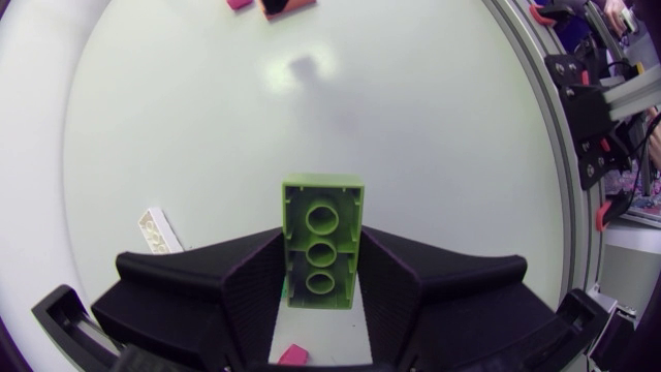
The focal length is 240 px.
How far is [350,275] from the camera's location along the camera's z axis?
3.95 inches

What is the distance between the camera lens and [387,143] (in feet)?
0.667

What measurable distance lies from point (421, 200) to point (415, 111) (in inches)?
3.26

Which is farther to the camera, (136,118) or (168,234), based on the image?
(136,118)

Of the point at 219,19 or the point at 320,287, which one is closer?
the point at 320,287

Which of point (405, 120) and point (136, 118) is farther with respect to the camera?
point (136, 118)

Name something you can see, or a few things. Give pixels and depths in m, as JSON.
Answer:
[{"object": "lime brick", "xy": [322, 243], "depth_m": 0.096}]

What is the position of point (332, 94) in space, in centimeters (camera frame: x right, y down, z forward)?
(1.2, -6.9, 21.4)

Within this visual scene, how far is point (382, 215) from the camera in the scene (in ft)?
0.652

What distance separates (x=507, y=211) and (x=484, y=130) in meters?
0.086

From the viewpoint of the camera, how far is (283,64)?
224 millimetres

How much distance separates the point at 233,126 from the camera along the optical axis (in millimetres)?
226

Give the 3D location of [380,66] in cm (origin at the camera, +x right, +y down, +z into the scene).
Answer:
(6.0, -9.9, 21.0)

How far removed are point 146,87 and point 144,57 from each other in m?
0.067

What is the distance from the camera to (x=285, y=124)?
0.218m

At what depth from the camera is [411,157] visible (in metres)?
0.199

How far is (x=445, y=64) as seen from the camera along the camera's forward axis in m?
0.201

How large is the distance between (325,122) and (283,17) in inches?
5.64
